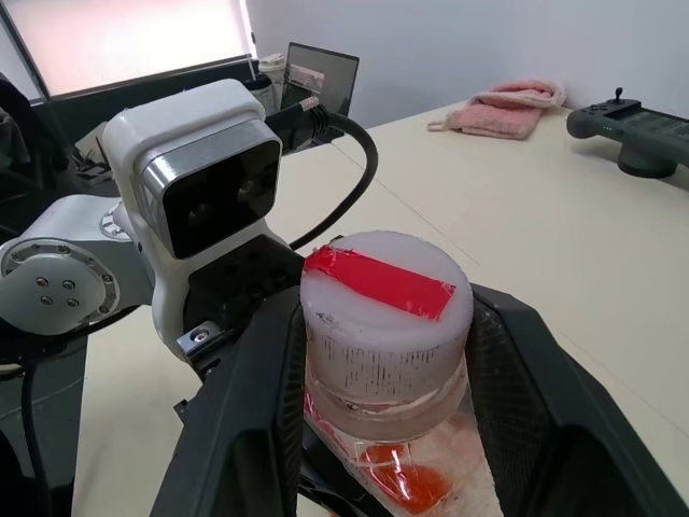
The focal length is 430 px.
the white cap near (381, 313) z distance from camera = 0.081 m
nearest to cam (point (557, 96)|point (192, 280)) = point (192, 280)
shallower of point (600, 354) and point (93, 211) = point (93, 211)
